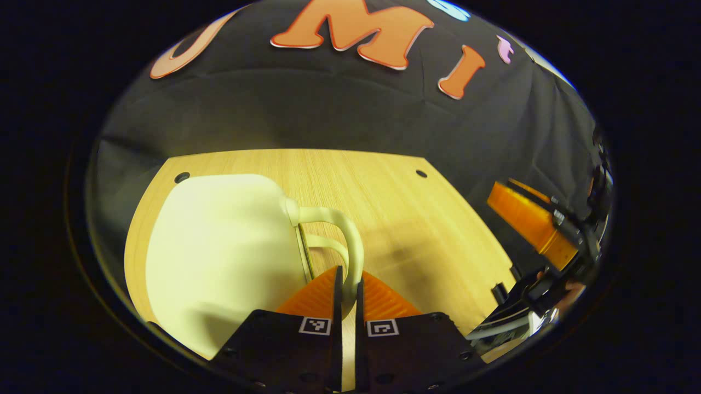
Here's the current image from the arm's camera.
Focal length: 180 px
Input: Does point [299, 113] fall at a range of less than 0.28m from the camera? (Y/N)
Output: N
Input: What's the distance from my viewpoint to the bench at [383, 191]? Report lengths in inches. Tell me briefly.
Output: Relative to the camera, the bench at [383, 191] sits at a depth of 21.5in.
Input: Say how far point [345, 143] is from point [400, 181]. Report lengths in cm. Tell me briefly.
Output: The distance of point [345, 143] from point [400, 181] is about 25.3cm.
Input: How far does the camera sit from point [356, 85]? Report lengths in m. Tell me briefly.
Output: The distance from the camera to point [356, 85] is 0.397m.
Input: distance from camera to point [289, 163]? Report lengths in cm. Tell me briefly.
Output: Seen from the camera, point [289, 163] lies at a depth of 52.9cm.
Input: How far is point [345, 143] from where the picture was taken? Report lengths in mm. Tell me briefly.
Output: The z-distance from the camera to point [345, 143] is 595mm.
